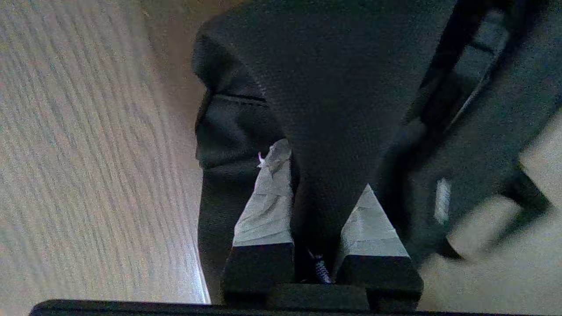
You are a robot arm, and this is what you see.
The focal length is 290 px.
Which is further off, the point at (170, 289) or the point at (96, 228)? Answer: The point at (170, 289)
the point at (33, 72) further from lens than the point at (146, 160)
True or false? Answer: False
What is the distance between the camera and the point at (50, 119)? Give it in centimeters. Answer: 16 centimeters
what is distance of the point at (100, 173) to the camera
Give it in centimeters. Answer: 18 centimeters
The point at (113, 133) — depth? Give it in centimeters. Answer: 17 centimeters
